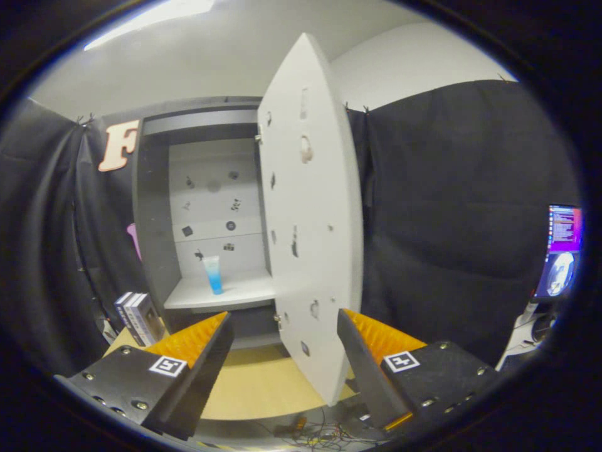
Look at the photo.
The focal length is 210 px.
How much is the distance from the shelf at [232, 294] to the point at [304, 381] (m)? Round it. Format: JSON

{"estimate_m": 0.40}

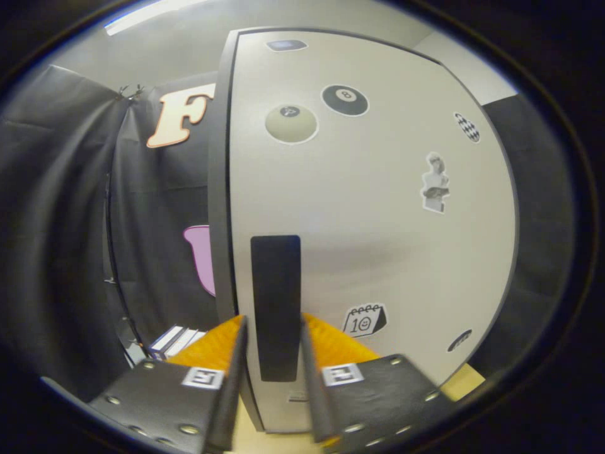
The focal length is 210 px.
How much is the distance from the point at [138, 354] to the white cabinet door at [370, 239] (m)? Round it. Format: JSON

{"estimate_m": 1.05}

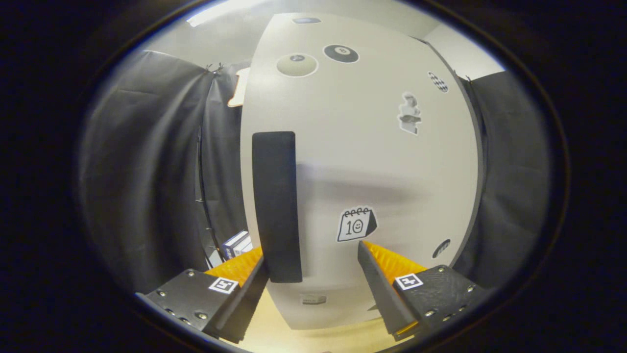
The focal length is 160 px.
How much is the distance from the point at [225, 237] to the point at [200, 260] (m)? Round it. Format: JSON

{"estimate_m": 0.32}

